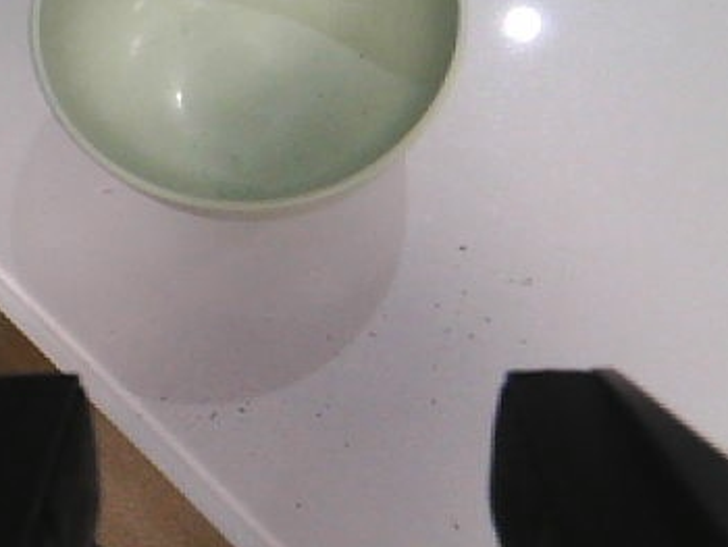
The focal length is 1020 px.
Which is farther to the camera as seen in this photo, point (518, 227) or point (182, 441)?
point (518, 227)

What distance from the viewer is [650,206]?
36.1cm

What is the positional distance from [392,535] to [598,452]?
0.760 ft

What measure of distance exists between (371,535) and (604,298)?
0.355ft

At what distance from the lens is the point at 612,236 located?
0.36 metres

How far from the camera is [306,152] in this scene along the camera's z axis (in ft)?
1.13

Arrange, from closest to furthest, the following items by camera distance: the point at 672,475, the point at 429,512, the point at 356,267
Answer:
1. the point at 672,475
2. the point at 429,512
3. the point at 356,267

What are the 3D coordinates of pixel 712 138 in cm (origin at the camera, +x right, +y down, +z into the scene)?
(12.1, -4.8, 37.0)

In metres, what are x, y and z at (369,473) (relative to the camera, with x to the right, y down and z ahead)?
(0.001, 0.062, 0.329)

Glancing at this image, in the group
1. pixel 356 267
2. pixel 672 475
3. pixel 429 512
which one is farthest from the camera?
pixel 356 267

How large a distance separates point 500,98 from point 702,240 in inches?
3.25

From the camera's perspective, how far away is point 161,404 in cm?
33.1

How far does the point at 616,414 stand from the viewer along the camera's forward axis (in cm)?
10.4

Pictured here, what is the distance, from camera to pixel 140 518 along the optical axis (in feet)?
3.61

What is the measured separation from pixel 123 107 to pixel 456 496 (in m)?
0.16

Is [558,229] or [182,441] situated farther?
[558,229]

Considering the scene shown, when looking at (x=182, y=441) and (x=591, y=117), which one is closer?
(x=182, y=441)

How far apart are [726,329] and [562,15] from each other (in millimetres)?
125

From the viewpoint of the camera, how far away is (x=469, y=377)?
33.9 centimetres

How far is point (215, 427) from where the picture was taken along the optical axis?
0.33 metres

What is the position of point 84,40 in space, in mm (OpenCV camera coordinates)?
(-91, -75, 321)

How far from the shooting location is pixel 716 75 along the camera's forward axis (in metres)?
0.38

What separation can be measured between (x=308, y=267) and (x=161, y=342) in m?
0.06
